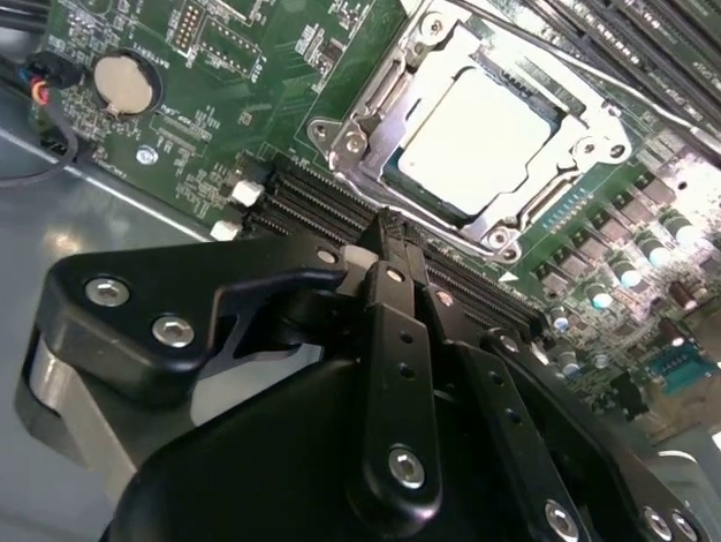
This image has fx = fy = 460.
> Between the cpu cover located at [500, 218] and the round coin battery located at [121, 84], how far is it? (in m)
The distance is about 0.147 m.
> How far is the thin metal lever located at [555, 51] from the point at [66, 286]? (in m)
Around 0.152 m.
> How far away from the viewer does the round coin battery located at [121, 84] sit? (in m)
Roughly 0.157 m from the viewpoint.
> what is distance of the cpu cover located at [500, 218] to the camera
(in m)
Somewhere near 0.179 m.
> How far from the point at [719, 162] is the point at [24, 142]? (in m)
Close to 0.257 m.
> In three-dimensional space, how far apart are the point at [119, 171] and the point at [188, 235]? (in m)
It comes to 0.037 m.
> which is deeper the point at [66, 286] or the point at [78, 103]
The point at [78, 103], it's more distant.
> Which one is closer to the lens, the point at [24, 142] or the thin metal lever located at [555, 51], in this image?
Should be the thin metal lever located at [555, 51].
